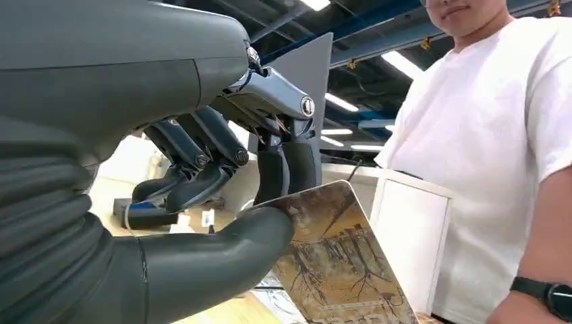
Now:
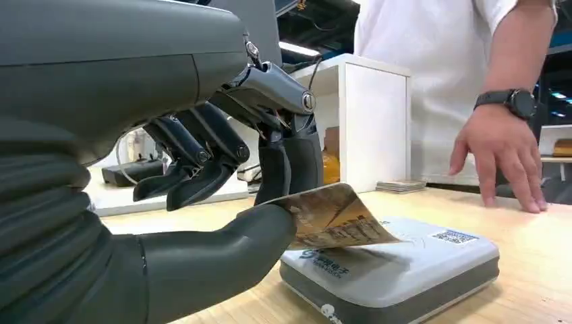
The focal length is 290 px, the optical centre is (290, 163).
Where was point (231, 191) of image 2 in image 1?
hidden
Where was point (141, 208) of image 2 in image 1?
hidden
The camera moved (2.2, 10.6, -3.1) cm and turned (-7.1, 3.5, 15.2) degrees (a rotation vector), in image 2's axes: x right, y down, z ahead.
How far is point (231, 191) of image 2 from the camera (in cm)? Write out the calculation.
In image 1: hidden, so can't triangulate
Estimated depth: about 48.4 cm
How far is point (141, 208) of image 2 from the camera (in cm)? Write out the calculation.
In image 1: hidden, so can't triangulate
Estimated depth: about 40.1 cm
